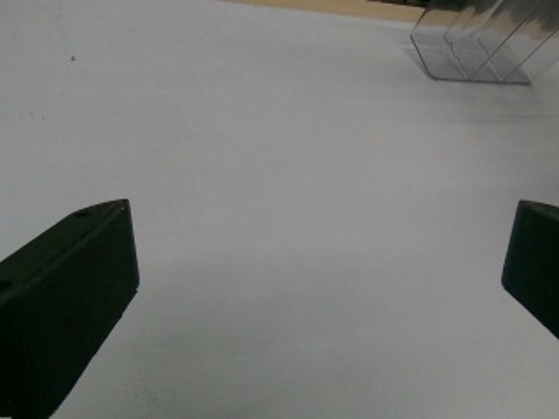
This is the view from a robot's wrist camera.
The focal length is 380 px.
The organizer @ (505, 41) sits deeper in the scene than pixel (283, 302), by 153mm.
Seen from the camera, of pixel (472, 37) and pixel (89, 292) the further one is pixel (472, 37).
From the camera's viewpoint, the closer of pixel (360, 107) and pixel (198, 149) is pixel (198, 149).
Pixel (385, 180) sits 233mm from the camera.
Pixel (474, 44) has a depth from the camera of 318mm.
